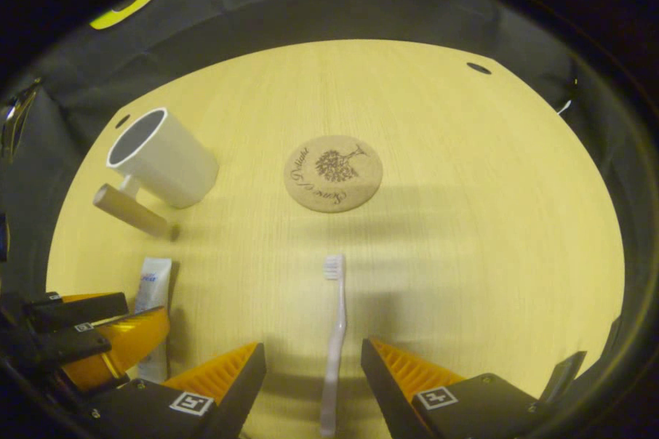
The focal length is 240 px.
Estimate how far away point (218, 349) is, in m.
0.161
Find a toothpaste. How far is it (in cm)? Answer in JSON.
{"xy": [156, 267], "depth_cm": 17.5}
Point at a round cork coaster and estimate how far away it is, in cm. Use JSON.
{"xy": [334, 171], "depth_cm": 19.4}
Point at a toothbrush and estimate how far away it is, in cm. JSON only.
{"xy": [334, 267], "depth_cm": 17.0}
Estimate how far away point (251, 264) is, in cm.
18.1
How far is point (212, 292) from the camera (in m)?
0.179
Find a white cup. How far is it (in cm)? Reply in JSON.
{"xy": [159, 156], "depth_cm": 13.8}
